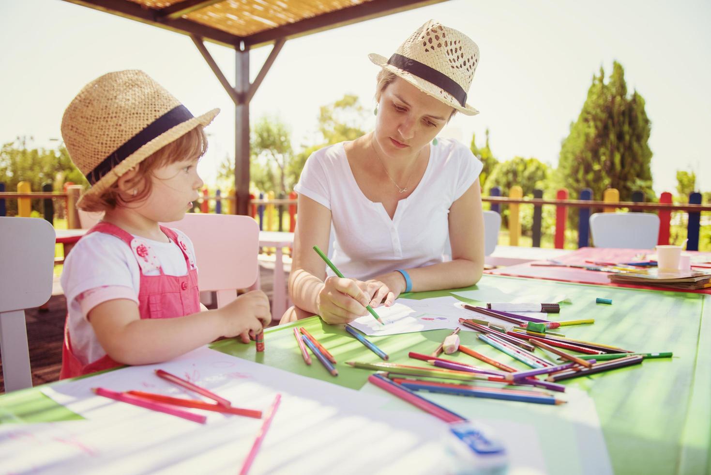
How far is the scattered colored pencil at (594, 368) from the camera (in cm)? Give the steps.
Opposite edges: (546, 379), (643, 358)
True size parallel to the image plane ≈ 16.4 cm
Apparent size = √((643 - 546)² + (379 - 358)²) = 99 px
Focal length ≈ 480 px
Depth = focal length · true size / apparent size = 480 · 16.4 / 99 = 79.5 cm
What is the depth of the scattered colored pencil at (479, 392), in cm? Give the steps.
Opposite edges: (398, 383), (566, 401)
True size parallel to the image plane ≈ 23.4 cm
Apparent size = √((566 - 398)² + (401 - 383)²) = 169 px
Depth = focal length · true size / apparent size = 480 · 23.4 / 169 = 66.5 cm
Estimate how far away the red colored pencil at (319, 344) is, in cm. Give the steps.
Opposite edges: (300, 327), (336, 363)
True size parallel to the image plane ≈ 9.5 cm
Apparent size = √((336 - 300)² + (363 - 327)²) = 51 px
Depth = focal length · true size / apparent size = 480 · 9.5 / 51 = 89.4 cm
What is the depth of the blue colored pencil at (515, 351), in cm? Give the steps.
Opposite edges: (481, 334), (543, 367)
True size parallel to the image plane ≈ 12.3 cm
Apparent size = √((543 - 481)² + (367 - 334)²) = 70 px
Depth = focal length · true size / apparent size = 480 · 12.3 / 70 = 84.3 cm
